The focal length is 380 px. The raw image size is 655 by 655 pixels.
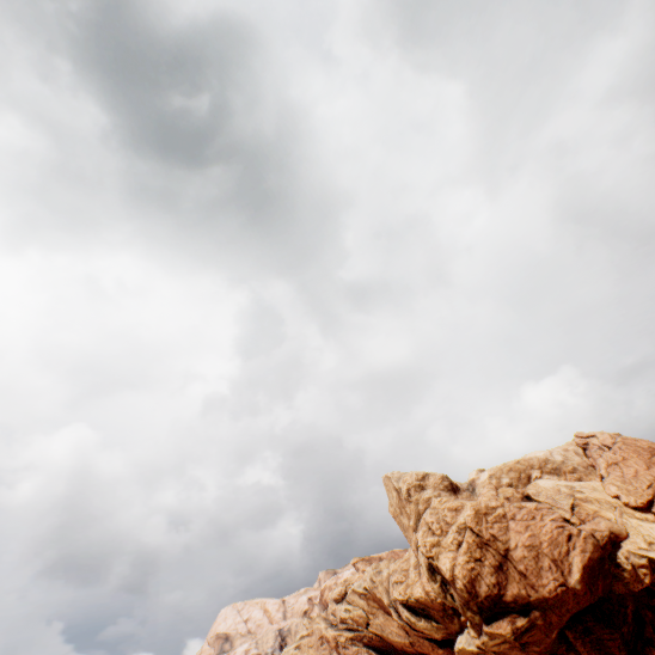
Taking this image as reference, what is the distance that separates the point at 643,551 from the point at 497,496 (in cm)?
1850

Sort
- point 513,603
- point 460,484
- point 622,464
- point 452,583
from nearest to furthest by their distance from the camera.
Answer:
point 513,603 → point 452,583 → point 622,464 → point 460,484

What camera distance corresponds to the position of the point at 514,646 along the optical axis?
50.2 m

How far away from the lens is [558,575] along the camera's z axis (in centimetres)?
4579

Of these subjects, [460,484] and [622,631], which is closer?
[622,631]

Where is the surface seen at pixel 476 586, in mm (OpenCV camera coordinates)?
(19074, 33067, 48201)

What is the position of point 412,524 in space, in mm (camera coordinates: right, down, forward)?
(14122, 32260, 62063)

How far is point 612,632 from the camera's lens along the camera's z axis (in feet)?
157

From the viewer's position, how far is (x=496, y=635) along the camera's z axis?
155 feet

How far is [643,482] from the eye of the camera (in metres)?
53.9

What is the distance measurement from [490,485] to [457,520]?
12787mm

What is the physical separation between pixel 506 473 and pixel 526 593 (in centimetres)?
2058

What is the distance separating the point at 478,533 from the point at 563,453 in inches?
1166

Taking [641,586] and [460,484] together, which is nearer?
[641,586]

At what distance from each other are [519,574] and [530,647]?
1025 centimetres

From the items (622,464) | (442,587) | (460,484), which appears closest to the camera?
(442,587)

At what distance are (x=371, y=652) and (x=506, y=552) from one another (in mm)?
49688

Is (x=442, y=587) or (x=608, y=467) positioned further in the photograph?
(x=608, y=467)

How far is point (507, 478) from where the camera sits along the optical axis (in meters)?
64.0

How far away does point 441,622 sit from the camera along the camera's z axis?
65.5 meters

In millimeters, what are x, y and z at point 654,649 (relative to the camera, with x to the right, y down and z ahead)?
(40935, 40338, 46773)

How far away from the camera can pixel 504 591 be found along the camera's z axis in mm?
47194

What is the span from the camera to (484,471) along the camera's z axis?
6740cm
